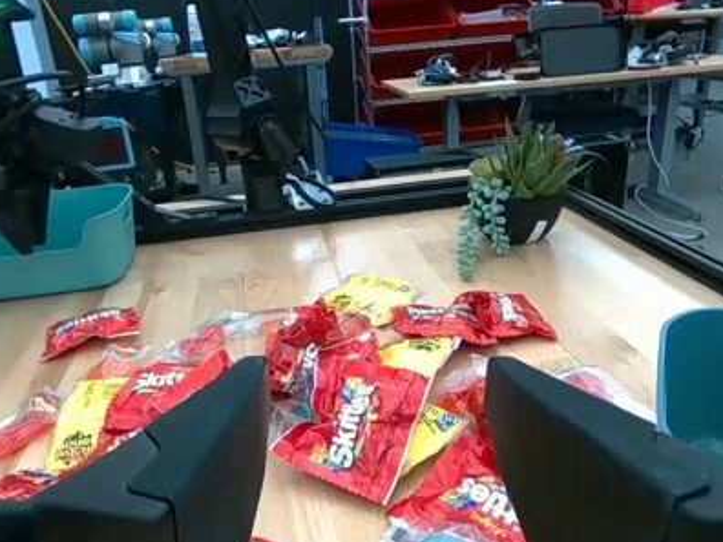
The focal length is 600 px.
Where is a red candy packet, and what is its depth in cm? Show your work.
Pixel: (108, 323)
Edges: (45, 342), (137, 316)
Size in pixels = √((137 − 45)² + (342 − 316)²) = 96 px
Actual size ≈ 7.7 cm
Depth = focal length × actual size / size in pixels = 600 × 7.7 / 96 = 48.1 cm
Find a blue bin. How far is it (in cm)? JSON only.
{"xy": [84, 258], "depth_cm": 59.7}
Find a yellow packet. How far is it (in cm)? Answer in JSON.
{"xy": [88, 404], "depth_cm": 38.8}
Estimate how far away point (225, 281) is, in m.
0.61
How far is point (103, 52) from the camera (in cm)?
255.6
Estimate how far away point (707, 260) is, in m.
0.51
